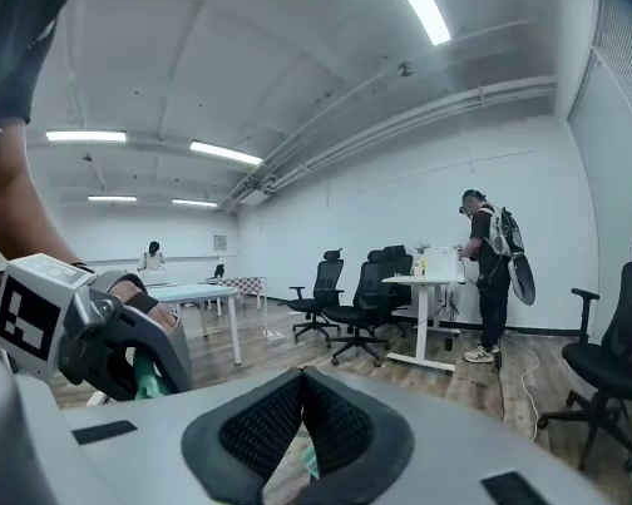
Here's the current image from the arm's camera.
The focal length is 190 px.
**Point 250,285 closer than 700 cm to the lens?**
yes

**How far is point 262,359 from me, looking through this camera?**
164.9 cm

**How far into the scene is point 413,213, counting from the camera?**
254.7 cm

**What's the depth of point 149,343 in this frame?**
12.0 cm

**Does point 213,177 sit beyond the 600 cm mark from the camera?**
no

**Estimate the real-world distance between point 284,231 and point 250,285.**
157.8 cm

